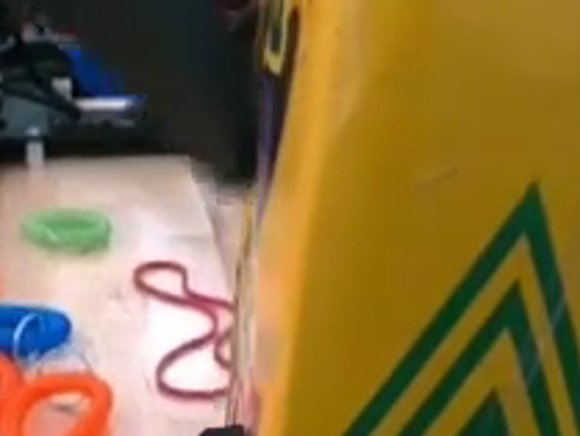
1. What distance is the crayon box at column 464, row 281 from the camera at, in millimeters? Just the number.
59
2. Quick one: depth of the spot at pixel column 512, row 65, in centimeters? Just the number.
5.7
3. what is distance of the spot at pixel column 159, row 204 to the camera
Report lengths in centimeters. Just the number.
58.7
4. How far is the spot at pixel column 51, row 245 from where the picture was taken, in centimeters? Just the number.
51.6
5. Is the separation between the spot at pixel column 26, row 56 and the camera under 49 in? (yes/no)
yes
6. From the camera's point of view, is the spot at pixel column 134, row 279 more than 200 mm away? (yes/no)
yes
